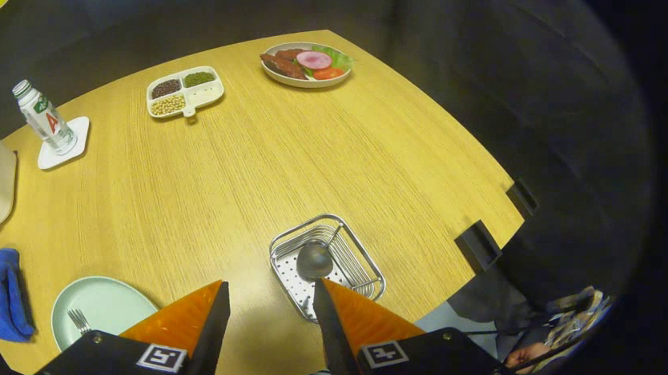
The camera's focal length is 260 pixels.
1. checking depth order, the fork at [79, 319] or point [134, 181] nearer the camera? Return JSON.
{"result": "fork at [79, 319]"}
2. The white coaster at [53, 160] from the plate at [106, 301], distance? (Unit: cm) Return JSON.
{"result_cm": 34.7}
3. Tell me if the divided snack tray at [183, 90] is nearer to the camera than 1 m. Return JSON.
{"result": true}
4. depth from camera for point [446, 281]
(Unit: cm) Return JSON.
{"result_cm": 31.2}
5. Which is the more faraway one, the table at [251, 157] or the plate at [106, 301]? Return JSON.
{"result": "table"}
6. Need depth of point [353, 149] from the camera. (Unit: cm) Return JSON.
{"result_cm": 40.1}
